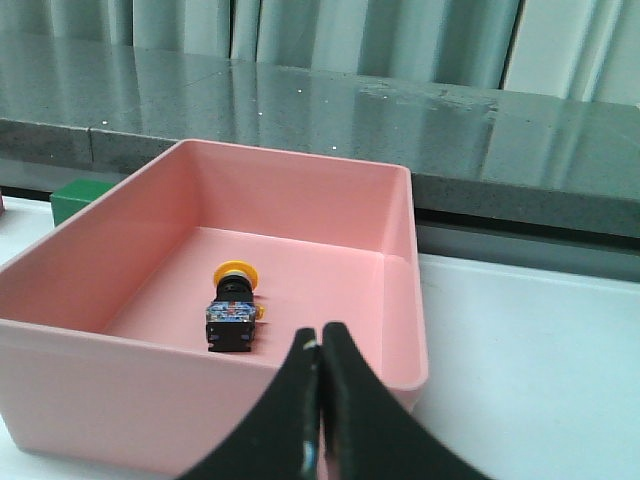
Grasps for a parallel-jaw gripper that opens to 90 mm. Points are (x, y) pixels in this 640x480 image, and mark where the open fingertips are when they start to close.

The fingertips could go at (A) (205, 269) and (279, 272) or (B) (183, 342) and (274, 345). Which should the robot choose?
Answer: B

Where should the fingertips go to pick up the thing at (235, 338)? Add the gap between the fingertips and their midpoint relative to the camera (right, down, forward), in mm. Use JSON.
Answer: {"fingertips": [[200, 312], [265, 313]], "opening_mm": 52, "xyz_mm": [-74, 68, 400]}

